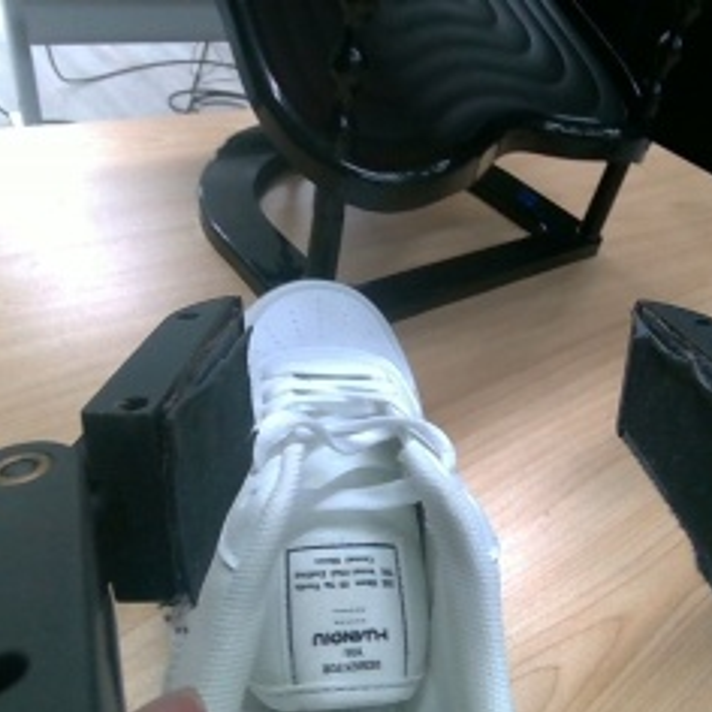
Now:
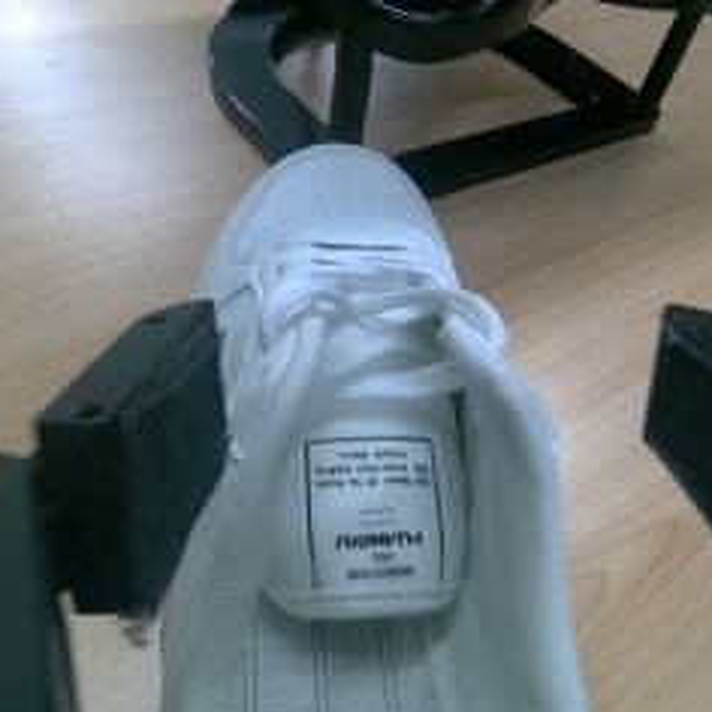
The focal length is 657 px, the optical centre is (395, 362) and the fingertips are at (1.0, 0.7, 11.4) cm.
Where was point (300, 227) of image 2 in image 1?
[282, 358]
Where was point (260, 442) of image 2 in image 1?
[251, 553]
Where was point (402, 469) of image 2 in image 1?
[370, 572]
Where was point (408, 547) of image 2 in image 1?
[376, 643]
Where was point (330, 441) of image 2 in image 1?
[308, 549]
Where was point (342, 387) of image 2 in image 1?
[318, 501]
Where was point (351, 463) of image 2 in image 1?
[326, 568]
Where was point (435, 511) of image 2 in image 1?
[400, 609]
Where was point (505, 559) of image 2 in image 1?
[457, 650]
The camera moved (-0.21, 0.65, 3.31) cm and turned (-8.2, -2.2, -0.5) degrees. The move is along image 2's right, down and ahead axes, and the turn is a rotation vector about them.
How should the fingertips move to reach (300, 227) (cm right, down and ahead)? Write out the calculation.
Match in image 1: (282, 358)
Lens distortion: small
With the camera's turn undone = (282, 358) rotated by (8.2, 2.2, 0.5) degrees = (307, 263)
Parallax in y = 263 - 227 = 36 px
Pixels from centre = 263 - 362 = -99 px
Depth = (focal length · move down - pixels from centre · move ahead) / parallax = (657 · 0.65 - (-99) · 3.31) / 36 = (427.05 - (-327.69)) / 36 = 754.74 / 36 = 21.0 cm
Right of the camera = (x - centre x) · depth / focal length = (300 - 395) · 21.0 / 657 = -3.0 cm
Down from the camera = (y - centre y) · depth / focal length = (227 - 362) · 21.0 / 657 = -4.3 cm
Offset = (right, down, depth) - fingertips = (-3.0, -4.3, 21.0) - (1.0, 0.7, 11.4) = (-4.0, -5.0, 9.6) cm
Would closing now pinch that exact spot? no
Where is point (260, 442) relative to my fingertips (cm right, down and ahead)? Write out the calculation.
Match in image 1: (251, 553)
Lens distortion: small
With the camera's turn undone = (251, 553) rotated by (8.2, 2.2, 0.5) degrees = (280, 452)
Parallax in x = 280 - 260 = 20 px
Pixels from centre = 280 - 395 = -115 px
Depth = (focal length · move right - pixels from centre · move ahead) / parallax = (657 · (-0.21) - (-115) · 3.31) / 20 = (-137.97 - (-380.65)) / 20 = 242.68 / 20 = 12.1 cm
Right of the camera = (x - centre x) · depth / focal length = (260 - 395) · 12.1 / 657 = -2.5 cm
Down from the camera = (y - centre y) · depth / focal length = (442 - 362) · 12.1 / 657 = 1.5 cm
Offset = (right, down, depth) - fingertips = (-2.5, 1.5, 12.1) - (1.0, 0.7, 11.4) = (-3.5, 0.8, 0.7) cm
Would closing now pinch that exact spot? maybe
